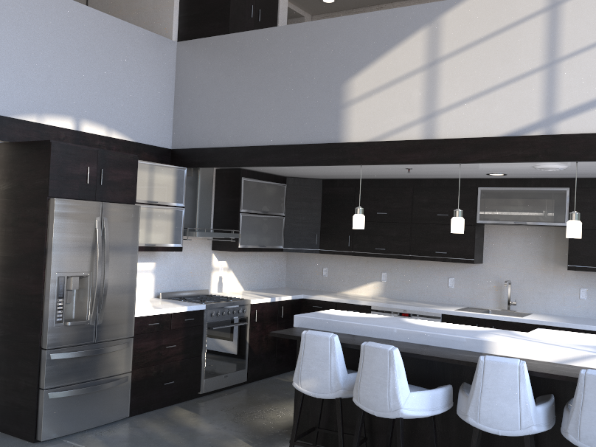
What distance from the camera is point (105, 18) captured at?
5.85 meters

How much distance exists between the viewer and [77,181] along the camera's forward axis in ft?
16.1

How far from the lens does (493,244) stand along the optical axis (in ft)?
23.7

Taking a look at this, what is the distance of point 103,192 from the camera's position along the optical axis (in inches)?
201

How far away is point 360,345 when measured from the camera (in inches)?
173

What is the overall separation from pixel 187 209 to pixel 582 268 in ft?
13.0

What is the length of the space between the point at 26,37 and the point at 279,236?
3.66m

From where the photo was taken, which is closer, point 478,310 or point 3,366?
point 3,366

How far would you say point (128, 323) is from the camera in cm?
531

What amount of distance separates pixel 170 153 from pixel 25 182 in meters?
1.97

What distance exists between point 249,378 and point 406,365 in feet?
8.73

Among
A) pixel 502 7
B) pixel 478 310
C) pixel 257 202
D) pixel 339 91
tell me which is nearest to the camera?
pixel 502 7

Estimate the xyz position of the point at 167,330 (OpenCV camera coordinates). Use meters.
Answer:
(-1.15, 0.95, 5.74)

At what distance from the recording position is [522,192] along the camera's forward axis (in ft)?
22.2

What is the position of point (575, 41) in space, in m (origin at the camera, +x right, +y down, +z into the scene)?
(1.97, -1.29, 4.69)

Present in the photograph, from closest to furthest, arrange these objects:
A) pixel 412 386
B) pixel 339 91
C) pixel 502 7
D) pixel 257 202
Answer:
pixel 412 386 < pixel 502 7 < pixel 339 91 < pixel 257 202

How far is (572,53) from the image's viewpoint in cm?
469

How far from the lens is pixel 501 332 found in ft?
15.6

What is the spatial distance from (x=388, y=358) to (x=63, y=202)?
2.56m

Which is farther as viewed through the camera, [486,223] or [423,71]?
[486,223]

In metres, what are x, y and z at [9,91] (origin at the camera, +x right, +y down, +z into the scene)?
(-2.26, -1.03, 5.05)

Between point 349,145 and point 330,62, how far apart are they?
2.56 ft

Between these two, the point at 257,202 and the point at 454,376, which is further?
the point at 257,202
